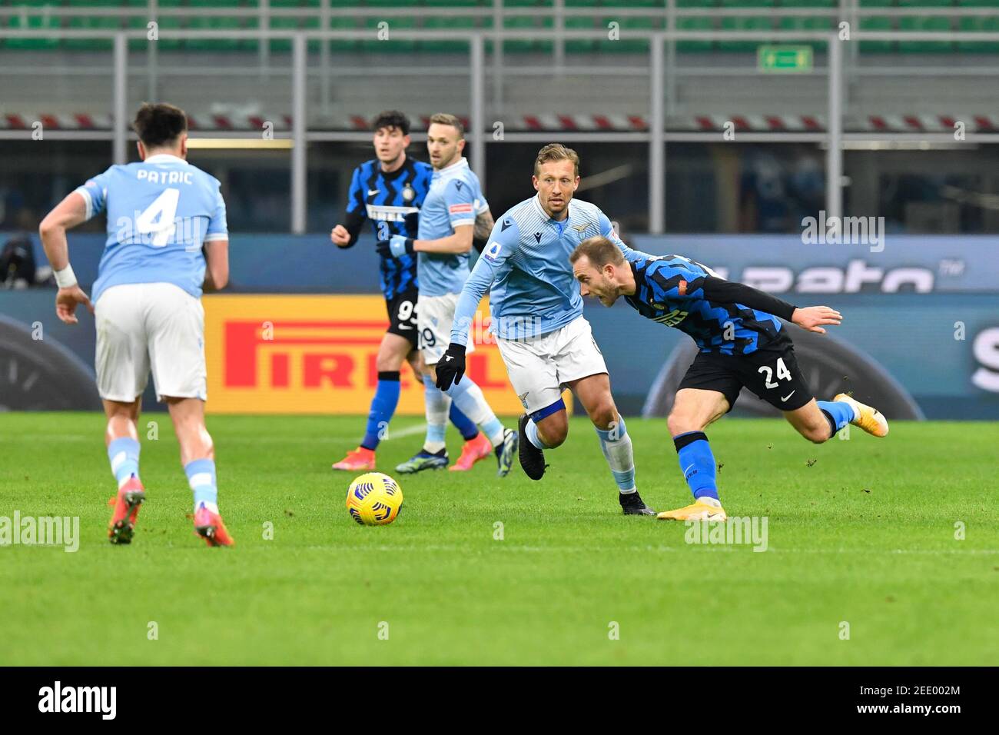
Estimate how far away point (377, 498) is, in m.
7.777
